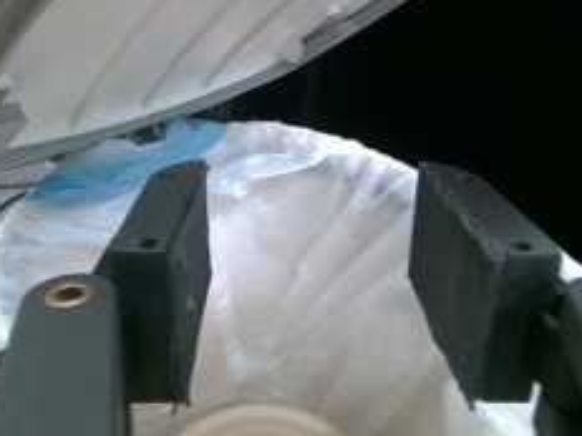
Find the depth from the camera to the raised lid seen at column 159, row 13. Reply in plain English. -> Measured from the camera, the raised lid seen at column 159, row 13 is 0.151 m away.
